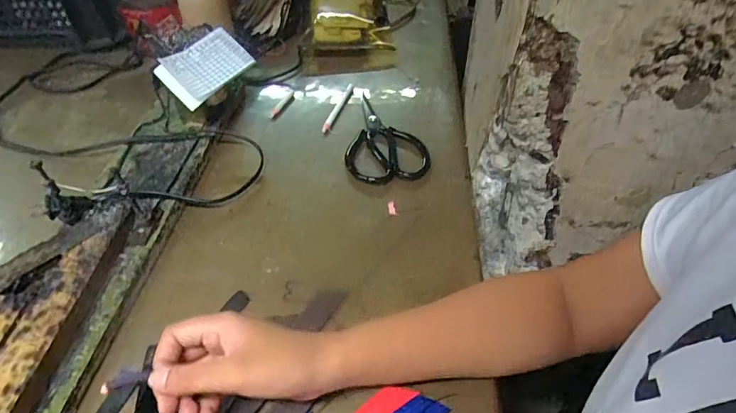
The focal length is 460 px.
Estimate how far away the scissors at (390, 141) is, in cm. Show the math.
Edge pixels: (361, 105), (431, 164)
Actual size across the view ≈ 11.9 cm
Size in the image = √((431 - 361)² + (164 - 105)²) = 92 px
Distance from the camera = focal length · actual size / size in the image = 460 · 11.9 / 92 = 59.5 cm
